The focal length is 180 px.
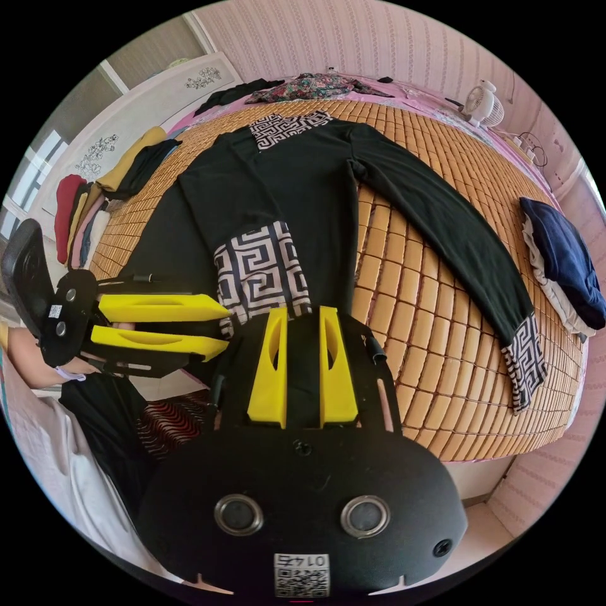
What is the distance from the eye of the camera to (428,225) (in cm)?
17.5

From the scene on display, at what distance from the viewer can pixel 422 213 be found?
180 mm

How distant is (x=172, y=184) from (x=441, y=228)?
0.58 meters

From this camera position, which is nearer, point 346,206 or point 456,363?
point 456,363

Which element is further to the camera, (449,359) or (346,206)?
(346,206)

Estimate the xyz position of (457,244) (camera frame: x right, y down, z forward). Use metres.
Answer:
(0.192, -0.081, 0.164)

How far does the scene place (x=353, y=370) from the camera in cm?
7.5

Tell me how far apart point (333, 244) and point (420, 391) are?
184 millimetres

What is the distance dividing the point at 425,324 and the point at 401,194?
0.566ft

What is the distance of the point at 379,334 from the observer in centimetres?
16.6

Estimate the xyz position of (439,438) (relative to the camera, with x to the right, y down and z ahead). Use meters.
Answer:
(0.151, 0.144, 0.130)

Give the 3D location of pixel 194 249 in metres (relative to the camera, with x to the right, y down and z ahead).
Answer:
(-0.164, -0.089, 0.225)

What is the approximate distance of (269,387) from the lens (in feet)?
0.22

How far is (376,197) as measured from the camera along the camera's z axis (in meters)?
0.20

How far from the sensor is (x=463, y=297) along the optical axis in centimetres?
15.7

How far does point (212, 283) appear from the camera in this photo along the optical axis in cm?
20.5

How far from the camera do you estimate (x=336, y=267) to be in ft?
0.60

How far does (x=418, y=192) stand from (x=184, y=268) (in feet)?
1.16

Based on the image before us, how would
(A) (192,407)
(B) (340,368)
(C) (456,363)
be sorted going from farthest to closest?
(A) (192,407)
(C) (456,363)
(B) (340,368)

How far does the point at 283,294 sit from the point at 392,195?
193 mm

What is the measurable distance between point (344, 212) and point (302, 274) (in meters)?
0.10

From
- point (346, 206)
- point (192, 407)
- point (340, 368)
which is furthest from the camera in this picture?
point (192, 407)
